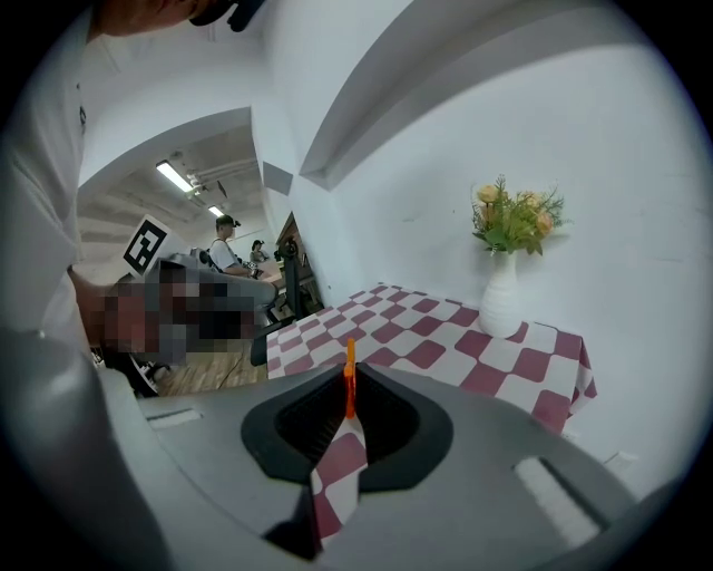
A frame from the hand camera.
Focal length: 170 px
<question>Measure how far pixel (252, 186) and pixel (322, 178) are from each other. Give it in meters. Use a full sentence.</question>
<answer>A string stretched from pixel (252, 186) to pixel (322, 178) would measure 4.084 m.</answer>
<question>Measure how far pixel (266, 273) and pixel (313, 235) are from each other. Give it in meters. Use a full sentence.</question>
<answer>A string stretched from pixel (266, 273) to pixel (313, 235) would measure 1.512 m.</answer>
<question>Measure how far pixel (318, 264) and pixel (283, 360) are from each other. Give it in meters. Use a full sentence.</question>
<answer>A string stretched from pixel (318, 264) to pixel (283, 360) would measure 0.745 m.</answer>
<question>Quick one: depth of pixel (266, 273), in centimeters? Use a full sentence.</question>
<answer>The depth of pixel (266, 273) is 215.3 cm.</answer>
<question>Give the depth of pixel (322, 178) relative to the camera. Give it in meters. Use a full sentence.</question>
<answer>Seen from the camera, pixel (322, 178) lies at a depth of 0.945 m.</answer>
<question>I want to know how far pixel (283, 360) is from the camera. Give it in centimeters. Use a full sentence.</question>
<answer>The camera sees pixel (283, 360) at a depth of 47.4 cm.</answer>
